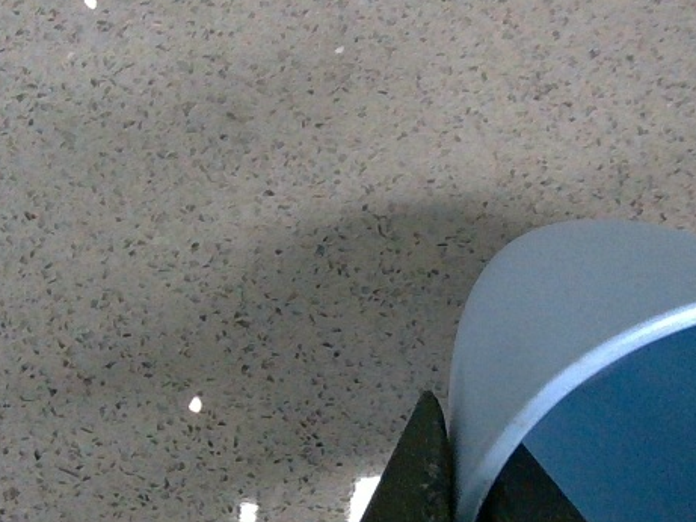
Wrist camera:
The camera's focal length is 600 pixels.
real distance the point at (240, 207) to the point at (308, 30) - 64 millimetres
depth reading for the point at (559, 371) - 67 millimetres
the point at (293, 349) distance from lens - 192 millimetres
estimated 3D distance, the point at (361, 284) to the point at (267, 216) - 37 millimetres
